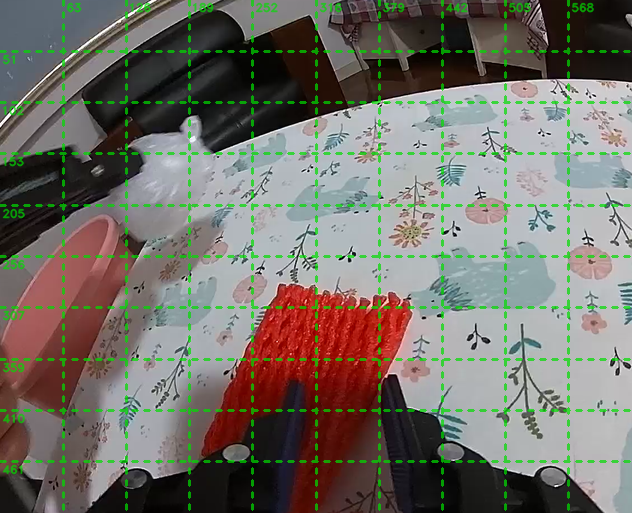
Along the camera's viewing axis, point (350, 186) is 228mm out.
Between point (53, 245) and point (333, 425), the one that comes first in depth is point (333, 425).
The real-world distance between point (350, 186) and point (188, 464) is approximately 191mm.
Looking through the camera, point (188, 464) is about 134mm away.
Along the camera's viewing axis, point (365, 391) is 122mm out.
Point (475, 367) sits 115mm from the camera.
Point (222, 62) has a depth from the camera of 1386mm.
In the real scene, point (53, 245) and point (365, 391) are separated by 2025mm, point to point.
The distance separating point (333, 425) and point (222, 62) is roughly 1661mm.
